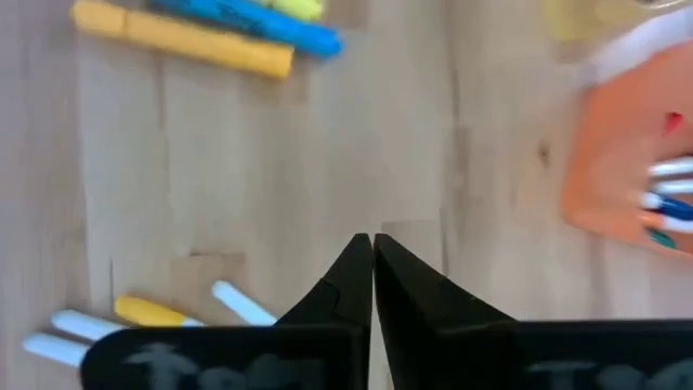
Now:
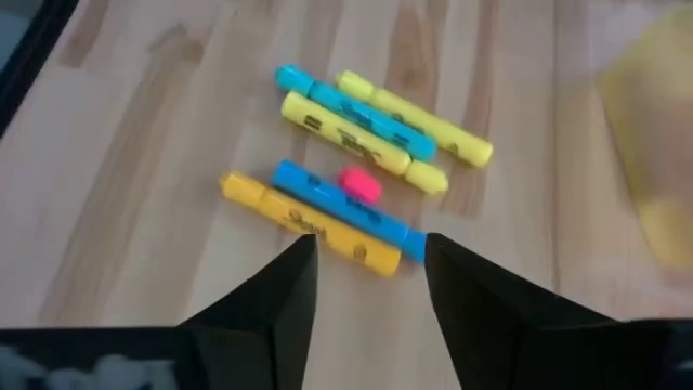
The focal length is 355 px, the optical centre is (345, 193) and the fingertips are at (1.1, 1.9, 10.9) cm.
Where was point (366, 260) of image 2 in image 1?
[254, 68]
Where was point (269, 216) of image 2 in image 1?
[139, 41]
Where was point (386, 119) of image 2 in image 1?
out of view
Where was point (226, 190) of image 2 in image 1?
[80, 18]
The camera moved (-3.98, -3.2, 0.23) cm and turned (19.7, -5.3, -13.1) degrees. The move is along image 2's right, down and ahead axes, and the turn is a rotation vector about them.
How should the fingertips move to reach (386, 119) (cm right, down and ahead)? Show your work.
Match in image 1: out of view, so can't triangulate
Depth by eye ≈ 24.2 cm
Right of the camera = (x - centre x) * depth / focal length = (386 - 345) * 24.2 / 355 = 2.8 cm
Down from the camera = (y - centre y) * depth / focal length = (119 - 193) * 24.2 / 355 = -5.0 cm
Offset = (right, down, depth) - fingertips = (2.8, -5.0, 24.2) - (1.1, 1.9, 10.9) = (1.7, -6.9, 13.3) cm
Would closing now pinch that exact spot? no
